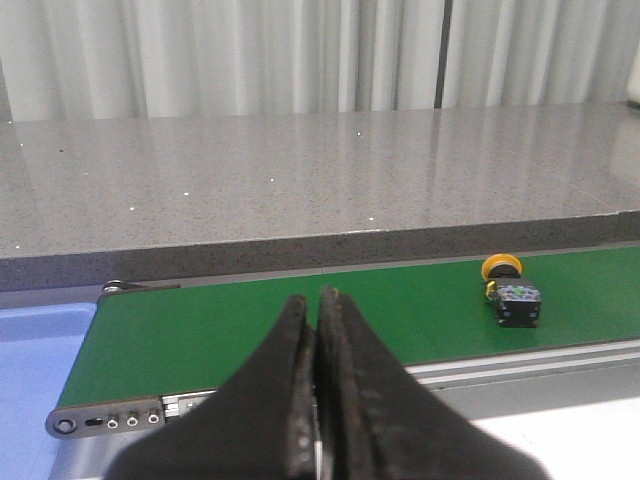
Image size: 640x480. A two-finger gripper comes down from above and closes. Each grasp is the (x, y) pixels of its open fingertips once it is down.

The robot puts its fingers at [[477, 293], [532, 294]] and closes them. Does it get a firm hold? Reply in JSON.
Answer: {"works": true}

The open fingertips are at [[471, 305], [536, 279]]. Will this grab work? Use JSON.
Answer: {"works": true}

